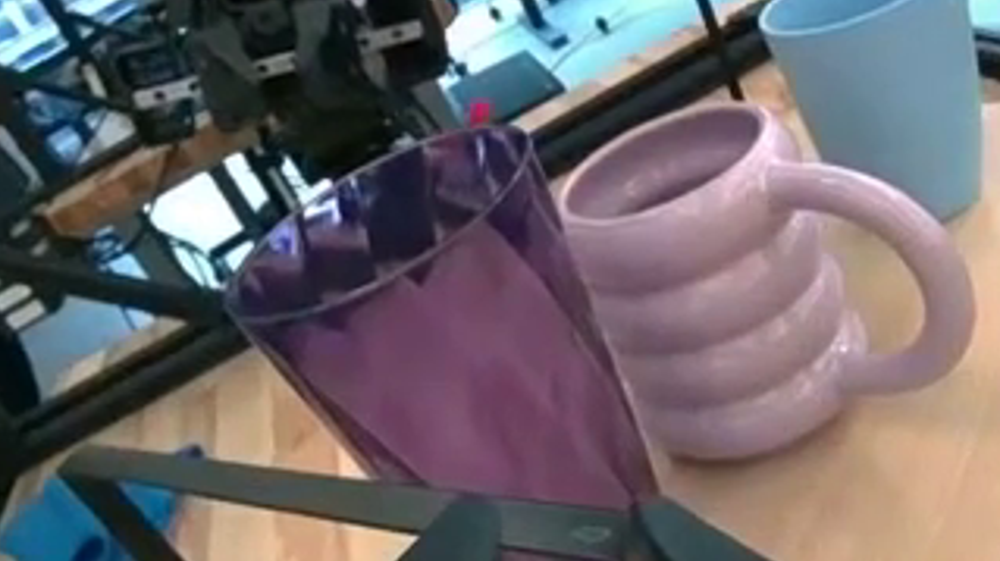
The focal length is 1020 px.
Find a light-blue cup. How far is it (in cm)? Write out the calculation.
Pixel: (866, 26)
Endpoints: (798, 101), (978, 72)
Apparent size = √((978 - 798)² + (101 - 72)²) = 182 px
Physical size ≈ 6.9 cm
Distance from the camera = focal length × physical size / apparent size = 1020 × 6.9 / 182 = 38.7 cm
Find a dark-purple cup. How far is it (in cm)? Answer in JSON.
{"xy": [409, 302], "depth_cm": 22.0}
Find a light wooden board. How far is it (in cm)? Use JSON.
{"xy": [888, 509], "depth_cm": 31.7}
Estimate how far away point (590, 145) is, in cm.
79.7
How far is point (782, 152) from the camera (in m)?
0.311
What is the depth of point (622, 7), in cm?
419.9
